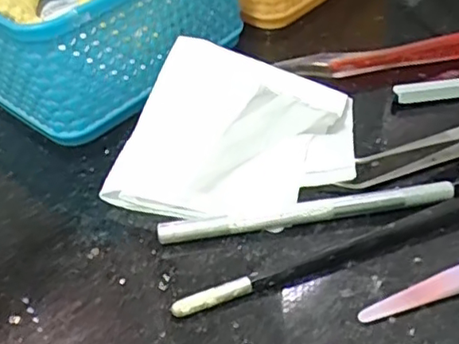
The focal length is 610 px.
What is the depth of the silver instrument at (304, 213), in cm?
23.3
